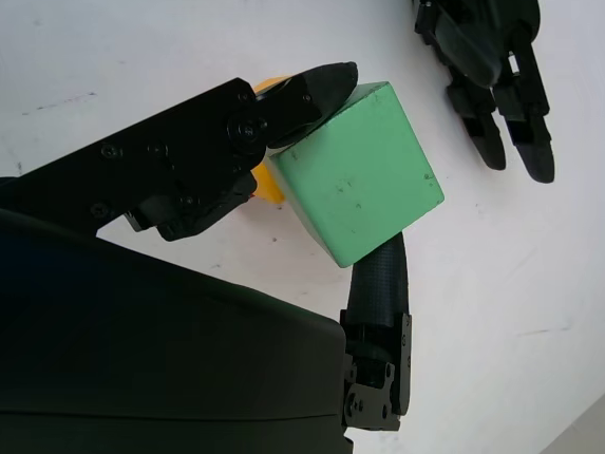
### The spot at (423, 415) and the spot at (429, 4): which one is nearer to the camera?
spot at (429, 4)

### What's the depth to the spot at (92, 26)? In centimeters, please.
24

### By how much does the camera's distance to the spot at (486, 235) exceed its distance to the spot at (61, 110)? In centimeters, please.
19

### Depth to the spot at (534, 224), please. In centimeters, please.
46

